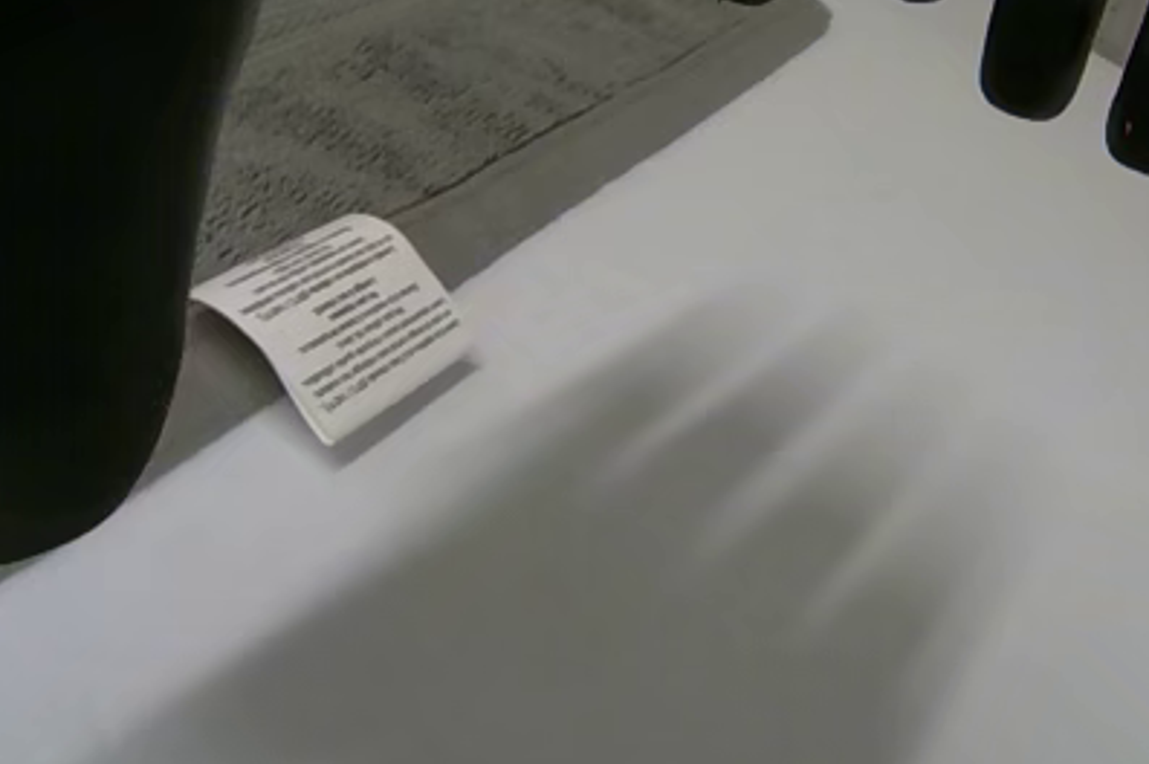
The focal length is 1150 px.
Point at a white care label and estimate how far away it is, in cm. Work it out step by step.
Position in the image: (342, 305)
Edges: (286, 245), (392, 404)
Apparent size = √((392 - 286)² + (404 - 245)²) = 191 px
True size ≈ 3.6 cm
Distance from the camera = focal length · true size / apparent size = 1150 · 3.6 / 191 = 21.7 cm
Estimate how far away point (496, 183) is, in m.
0.28
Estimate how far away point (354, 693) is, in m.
0.17
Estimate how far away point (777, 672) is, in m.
0.20
